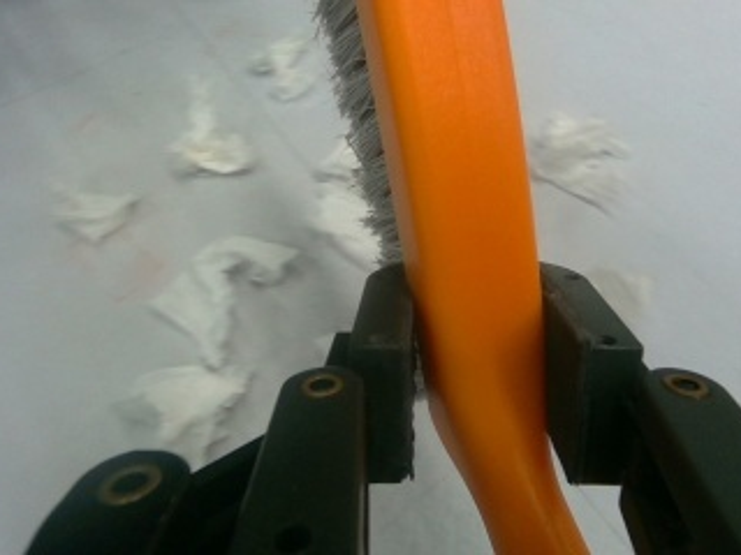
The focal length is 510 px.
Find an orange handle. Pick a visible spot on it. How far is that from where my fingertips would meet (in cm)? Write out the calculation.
Where the fingertips would meet: at (467, 306), depth ≈ 11.2 cm
Orange handle: at (464, 232), depth ≈ 8.3 cm
Ahead = object depth − fingertip depth = 8.3 − 11.2 = -2.9 cm
Right of the fingertips ≈ -0.3 cm
Down from the fingertips ≈ -1.4 cm
Distance = √(ahead² + right² + down²) = √((-2.9)² + (-0.3)² + (-1.4)²) = 3.2 cm
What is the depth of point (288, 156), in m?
0.263
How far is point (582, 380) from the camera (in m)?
0.075
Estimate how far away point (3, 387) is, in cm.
20.6
